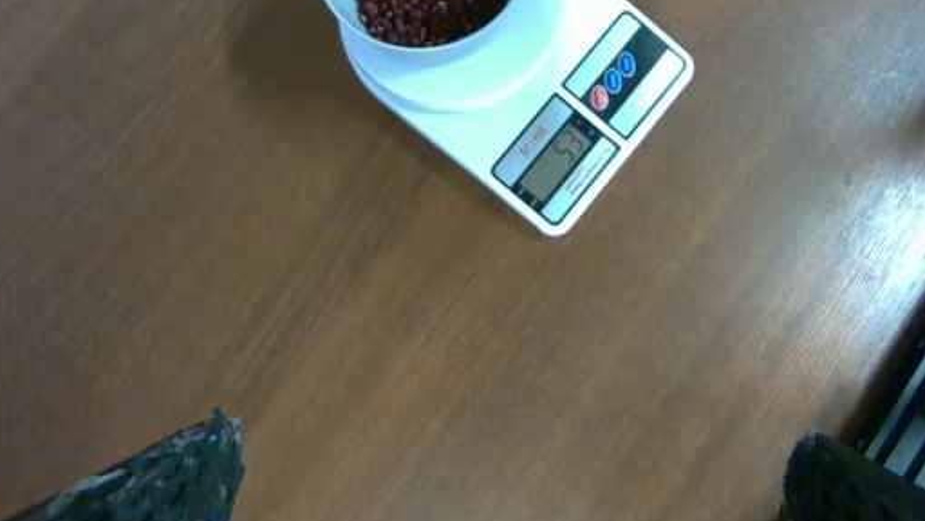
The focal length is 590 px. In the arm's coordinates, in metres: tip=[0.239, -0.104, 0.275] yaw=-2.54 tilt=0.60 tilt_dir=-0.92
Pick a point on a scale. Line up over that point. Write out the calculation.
Scale: pixel (544, 96)
Spot straight below the gripper: (533, 366)
Offset right in the image ≈ 0.005 m
Offset up in the image ≈ 0.172 m
Image right, in the arm's axes = (cos(yaw), sin(yaw)) = (cos(-2.54), sin(-2.54)) = (-0.824, -0.566)
Image up, in the arm's axes = (-sin(yaw), cos(yaw)) = (0.566, -0.824)
Move = offset right · image right + offset up · image up = 0.005 · (-0.824, -0.566) + 0.172 · (0.566, -0.824) = (0.093, -0.145) m
Target = tip + move = (0.239, -0.104) + (0.093, -0.145) = (0.332, -0.249) m
Distance to move = √(0.093² + (-0.145)²) = 0.172 m
Lined up to begin with (within 0.02 m)? 0.172 ≥ 0.02, so no
